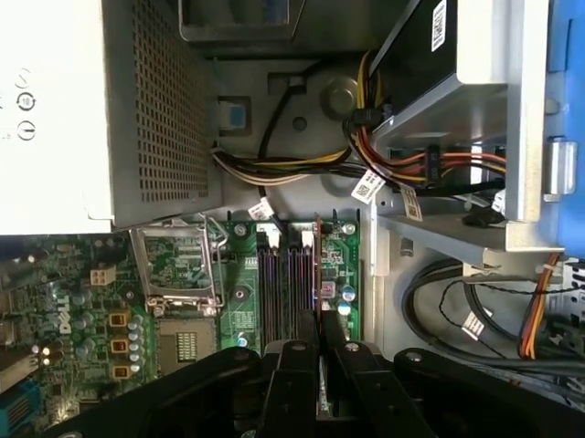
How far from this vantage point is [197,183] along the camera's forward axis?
0.608ft

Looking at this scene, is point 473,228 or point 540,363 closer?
point 473,228

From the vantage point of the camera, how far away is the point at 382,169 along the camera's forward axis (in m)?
0.204

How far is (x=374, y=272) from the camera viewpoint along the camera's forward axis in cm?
24.7

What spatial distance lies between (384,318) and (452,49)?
0.665ft

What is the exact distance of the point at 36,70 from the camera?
3.68 inches

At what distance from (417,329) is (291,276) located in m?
0.099

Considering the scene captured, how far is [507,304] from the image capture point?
25.3 cm

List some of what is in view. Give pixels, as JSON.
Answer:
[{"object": "ram", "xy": [317, 265]}, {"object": "metal drive cage", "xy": [457, 137]}]

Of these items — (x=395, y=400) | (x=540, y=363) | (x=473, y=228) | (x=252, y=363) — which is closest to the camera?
(x=395, y=400)

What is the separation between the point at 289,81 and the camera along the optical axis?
238 millimetres

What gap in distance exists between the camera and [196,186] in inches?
7.22

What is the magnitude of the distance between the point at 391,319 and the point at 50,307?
0.238 meters

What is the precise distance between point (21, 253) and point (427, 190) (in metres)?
0.261

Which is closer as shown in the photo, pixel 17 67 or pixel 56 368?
pixel 17 67

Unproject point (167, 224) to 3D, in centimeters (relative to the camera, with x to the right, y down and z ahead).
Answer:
(-7.4, 0.0, 21.3)

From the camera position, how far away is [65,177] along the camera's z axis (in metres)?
0.096

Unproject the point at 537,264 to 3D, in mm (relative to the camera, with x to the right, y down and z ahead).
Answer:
(135, 23, 198)
